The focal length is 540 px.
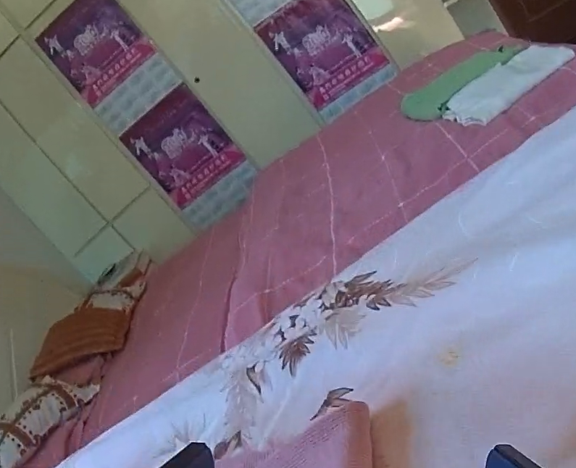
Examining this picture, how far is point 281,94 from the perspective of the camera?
2.17 meters

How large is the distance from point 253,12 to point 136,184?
86.3cm

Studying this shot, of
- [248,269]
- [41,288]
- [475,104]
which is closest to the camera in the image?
[475,104]

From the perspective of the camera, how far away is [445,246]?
26.9 cm

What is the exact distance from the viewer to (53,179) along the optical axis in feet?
7.32

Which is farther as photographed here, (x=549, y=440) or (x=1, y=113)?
(x=1, y=113)

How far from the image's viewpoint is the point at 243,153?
2251 millimetres

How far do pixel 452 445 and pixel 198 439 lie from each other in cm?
16.6

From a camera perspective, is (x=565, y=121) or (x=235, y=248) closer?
(x=565, y=121)

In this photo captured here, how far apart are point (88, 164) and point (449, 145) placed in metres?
1.70

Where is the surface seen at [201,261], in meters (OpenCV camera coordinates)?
(-0.267, 0.079, 1.649)

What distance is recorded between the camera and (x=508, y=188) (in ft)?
0.89

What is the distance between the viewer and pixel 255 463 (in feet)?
0.76

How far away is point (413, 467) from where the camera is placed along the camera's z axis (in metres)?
0.18

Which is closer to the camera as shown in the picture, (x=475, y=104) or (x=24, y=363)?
(x=475, y=104)

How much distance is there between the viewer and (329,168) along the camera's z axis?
1.37 meters

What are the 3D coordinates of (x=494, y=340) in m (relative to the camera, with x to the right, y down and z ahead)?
(0.081, 0.040, 0.198)

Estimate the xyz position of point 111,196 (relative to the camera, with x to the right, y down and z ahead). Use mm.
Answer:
(-775, -180, 2287)

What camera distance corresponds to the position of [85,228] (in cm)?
232.4

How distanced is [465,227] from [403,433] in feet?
0.40

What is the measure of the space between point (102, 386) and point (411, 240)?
132.3cm

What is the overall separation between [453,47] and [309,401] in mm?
1575

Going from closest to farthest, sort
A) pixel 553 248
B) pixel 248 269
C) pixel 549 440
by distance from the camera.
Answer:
pixel 549 440
pixel 553 248
pixel 248 269
